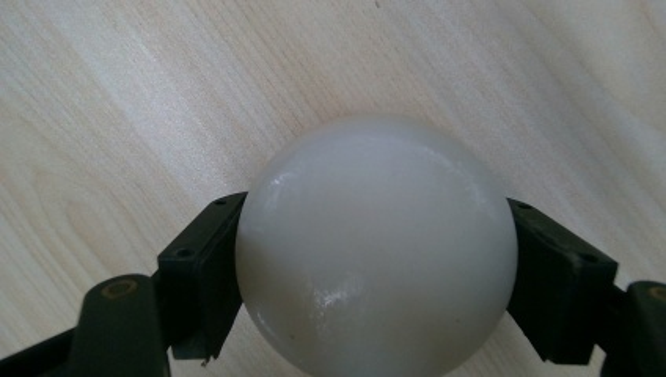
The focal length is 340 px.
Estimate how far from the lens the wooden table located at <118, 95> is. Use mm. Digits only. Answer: 106
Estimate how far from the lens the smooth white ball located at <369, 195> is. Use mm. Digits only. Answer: 70
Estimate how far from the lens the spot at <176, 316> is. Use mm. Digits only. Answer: 67
